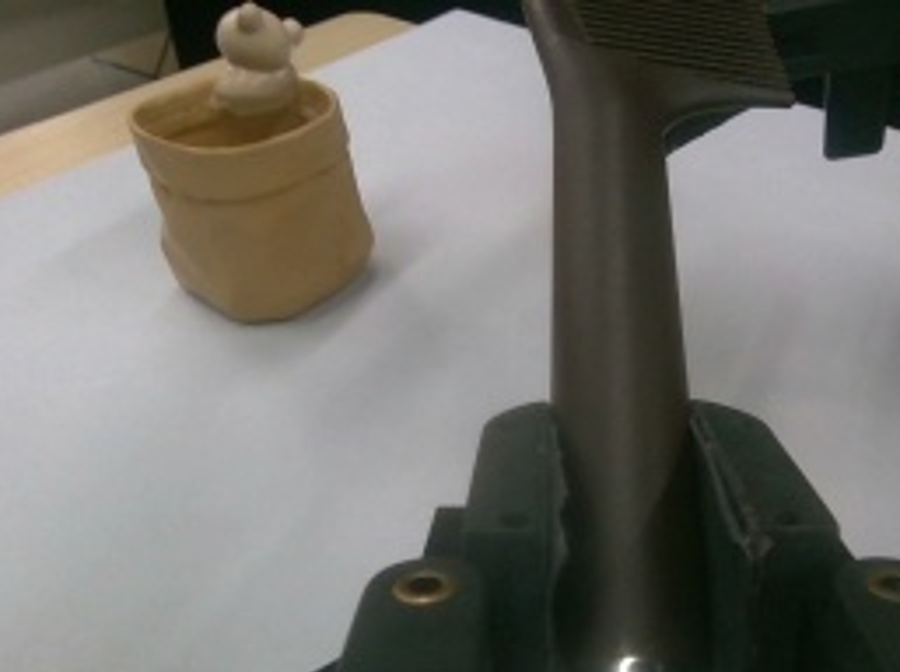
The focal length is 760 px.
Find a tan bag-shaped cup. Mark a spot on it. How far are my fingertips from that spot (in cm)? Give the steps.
Where the fingertips would meet: pixel (612, 471), depth ~ 11.4 cm
Tan bag-shaped cup: pixel (264, 236), depth ~ 28.6 cm
Forward = object depth - fingertip depth = 28.6 - 11.4 = 17.2 cm
Right of the fingertips ~ -11.6 cm
Down from the fingertips ~ -7.7 cm
Total distance = sqrt(forward**2 + right**2 + down**2) = sqrt(17.2**2 + (-11.6)**2 + (-7.7)**2) = 22.1 cm
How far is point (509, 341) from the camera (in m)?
0.321
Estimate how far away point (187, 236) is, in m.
0.286
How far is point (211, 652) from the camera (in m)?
0.213
